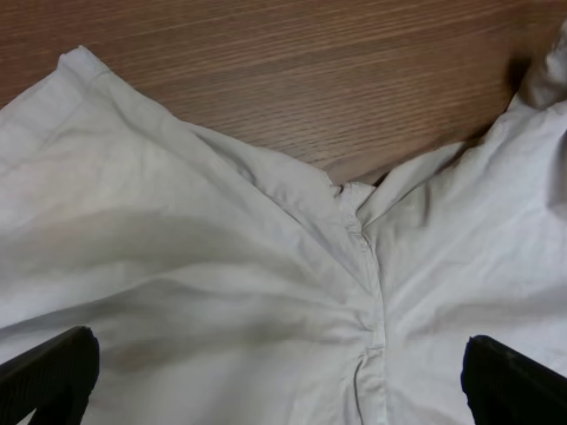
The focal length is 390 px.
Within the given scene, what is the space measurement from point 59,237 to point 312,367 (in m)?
0.207

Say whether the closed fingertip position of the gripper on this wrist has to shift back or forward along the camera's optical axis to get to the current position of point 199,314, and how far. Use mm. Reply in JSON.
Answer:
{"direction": "forward", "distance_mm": 186}

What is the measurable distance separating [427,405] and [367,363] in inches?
2.32

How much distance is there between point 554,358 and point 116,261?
363 millimetres

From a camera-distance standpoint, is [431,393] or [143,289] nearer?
[143,289]

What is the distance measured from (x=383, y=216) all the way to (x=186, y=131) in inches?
6.70

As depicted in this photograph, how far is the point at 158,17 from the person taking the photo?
1.000ft

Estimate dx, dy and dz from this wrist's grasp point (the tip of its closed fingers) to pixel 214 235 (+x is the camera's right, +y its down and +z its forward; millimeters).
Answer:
(-51, -17, 195)

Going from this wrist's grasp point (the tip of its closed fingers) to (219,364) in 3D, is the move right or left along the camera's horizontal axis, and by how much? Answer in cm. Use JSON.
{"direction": "left", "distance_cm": 4.6}

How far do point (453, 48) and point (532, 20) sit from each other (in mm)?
91

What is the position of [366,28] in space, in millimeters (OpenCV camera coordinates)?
(72, -159, 331)

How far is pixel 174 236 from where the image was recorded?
0.937ft

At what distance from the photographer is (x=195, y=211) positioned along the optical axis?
0.952 feet

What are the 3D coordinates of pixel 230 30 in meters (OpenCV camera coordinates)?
(-0.043, -0.149, 0.312)

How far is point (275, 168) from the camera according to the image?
30.3 cm

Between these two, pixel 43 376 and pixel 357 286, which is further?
pixel 357 286

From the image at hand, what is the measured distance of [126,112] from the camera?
0.957 feet

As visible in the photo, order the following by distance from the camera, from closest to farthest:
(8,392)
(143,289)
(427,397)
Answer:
(8,392) < (143,289) < (427,397)

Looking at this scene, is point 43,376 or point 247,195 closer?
point 43,376

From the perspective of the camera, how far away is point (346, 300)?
0.299 meters

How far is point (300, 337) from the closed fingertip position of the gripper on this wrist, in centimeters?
20.5

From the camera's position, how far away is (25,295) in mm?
254

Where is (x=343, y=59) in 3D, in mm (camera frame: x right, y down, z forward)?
(51, -129, 324)

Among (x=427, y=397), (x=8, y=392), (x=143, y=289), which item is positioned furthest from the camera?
(x=427, y=397)

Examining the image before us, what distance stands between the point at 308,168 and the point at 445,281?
14.6 centimetres

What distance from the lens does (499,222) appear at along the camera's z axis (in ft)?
1.056

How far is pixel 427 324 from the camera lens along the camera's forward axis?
1.005ft
